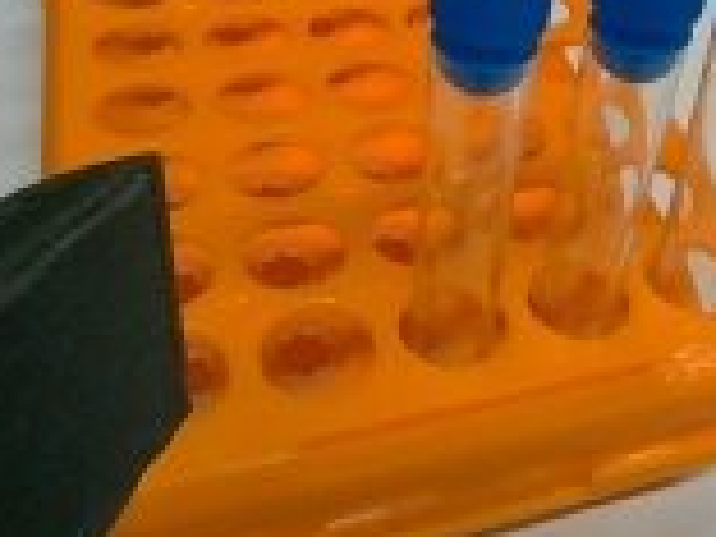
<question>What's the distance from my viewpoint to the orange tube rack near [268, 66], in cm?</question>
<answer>22.0 cm</answer>
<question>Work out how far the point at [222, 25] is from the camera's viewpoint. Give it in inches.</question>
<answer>9.1 in</answer>
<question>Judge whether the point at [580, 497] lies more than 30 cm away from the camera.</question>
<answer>no</answer>
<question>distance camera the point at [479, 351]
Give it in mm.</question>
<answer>165 mm</answer>
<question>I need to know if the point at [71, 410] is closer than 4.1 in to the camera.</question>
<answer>yes</answer>
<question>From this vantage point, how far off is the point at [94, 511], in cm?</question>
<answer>8.2 cm</answer>
